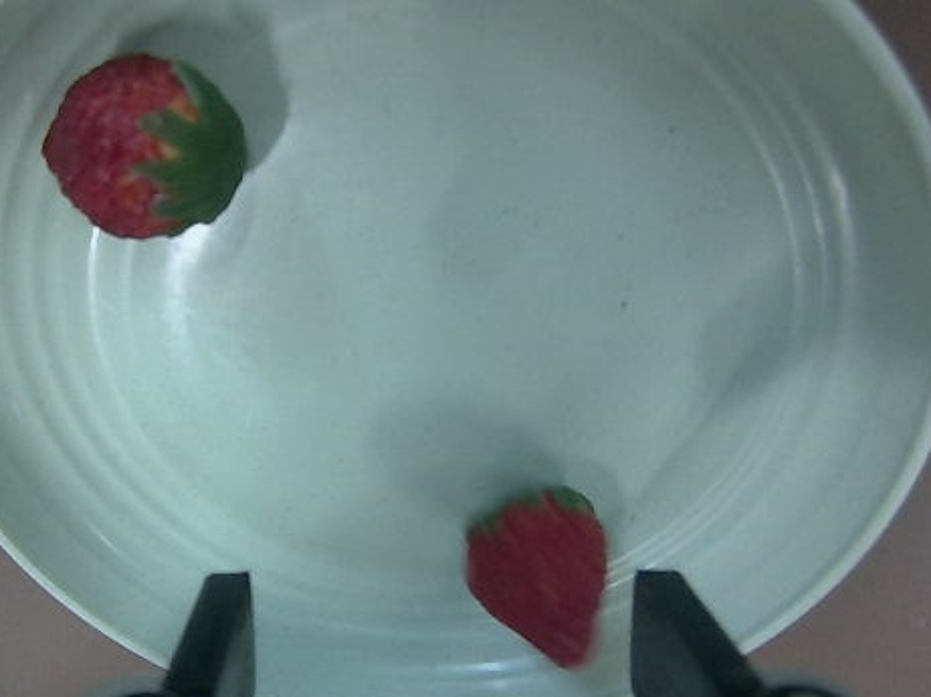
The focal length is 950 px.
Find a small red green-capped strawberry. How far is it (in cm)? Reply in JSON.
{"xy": [146, 150], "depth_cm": 15.4}
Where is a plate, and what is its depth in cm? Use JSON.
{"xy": [590, 217], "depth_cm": 17.7}
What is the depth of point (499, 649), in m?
0.233
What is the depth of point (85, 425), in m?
0.212
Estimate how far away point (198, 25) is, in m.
0.160
